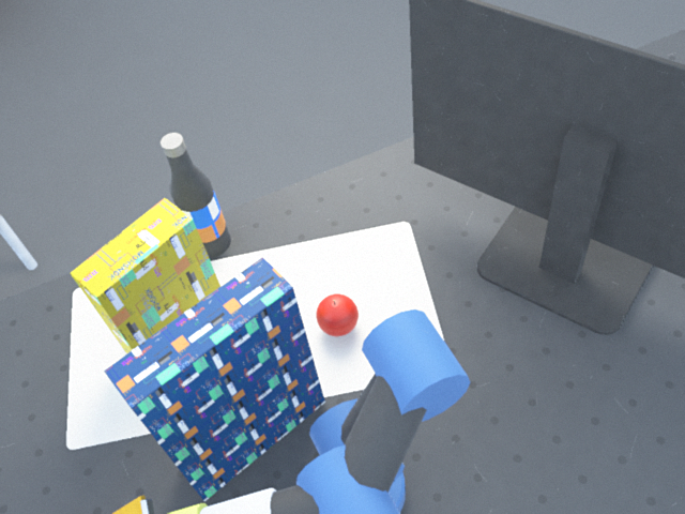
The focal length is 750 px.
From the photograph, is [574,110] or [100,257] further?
[100,257]

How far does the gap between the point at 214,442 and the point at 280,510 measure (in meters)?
0.20

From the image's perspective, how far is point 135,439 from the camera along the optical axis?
1.02 m

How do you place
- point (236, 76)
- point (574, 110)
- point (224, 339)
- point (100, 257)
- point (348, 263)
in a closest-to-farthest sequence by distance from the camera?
point (224, 339)
point (574, 110)
point (100, 257)
point (348, 263)
point (236, 76)

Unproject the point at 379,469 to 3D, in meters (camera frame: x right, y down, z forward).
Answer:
(0.034, 0.198, 0.700)

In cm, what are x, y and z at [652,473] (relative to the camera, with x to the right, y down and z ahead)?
(38.1, 26.6, 92.4)

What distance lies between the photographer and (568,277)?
1.08 metres

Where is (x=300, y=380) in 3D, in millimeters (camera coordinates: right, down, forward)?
(-52, 153, 933)

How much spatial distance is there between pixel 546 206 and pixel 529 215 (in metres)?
0.12

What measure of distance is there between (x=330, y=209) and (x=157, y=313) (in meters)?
0.34

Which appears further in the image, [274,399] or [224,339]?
[274,399]

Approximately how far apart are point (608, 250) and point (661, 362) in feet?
0.61

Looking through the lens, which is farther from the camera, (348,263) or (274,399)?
(348,263)

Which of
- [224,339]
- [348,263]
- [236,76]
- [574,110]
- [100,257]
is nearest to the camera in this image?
[224,339]

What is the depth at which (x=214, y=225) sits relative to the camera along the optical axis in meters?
1.14

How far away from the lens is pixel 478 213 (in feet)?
3.88

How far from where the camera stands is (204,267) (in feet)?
3.42

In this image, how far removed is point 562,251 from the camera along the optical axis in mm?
1042

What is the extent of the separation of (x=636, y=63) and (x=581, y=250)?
30.1 centimetres

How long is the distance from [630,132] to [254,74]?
1.78 meters

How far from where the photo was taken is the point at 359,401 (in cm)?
77.8

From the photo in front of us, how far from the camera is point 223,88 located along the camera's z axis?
2434 millimetres

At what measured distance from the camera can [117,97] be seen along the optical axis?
245.9 centimetres
